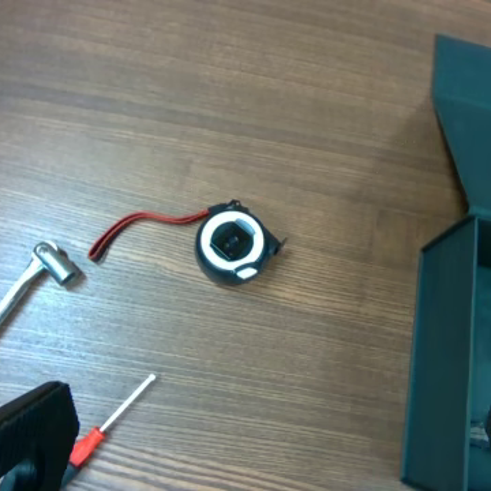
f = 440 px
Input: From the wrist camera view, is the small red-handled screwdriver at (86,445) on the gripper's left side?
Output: yep
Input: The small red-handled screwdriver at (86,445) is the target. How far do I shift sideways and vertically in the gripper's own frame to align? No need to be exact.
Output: It's 13 centimeters left and 17 centimeters down in the gripper's frame.
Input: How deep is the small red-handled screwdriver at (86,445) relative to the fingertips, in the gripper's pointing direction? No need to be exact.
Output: The small red-handled screwdriver at (86,445): 13 centimeters.
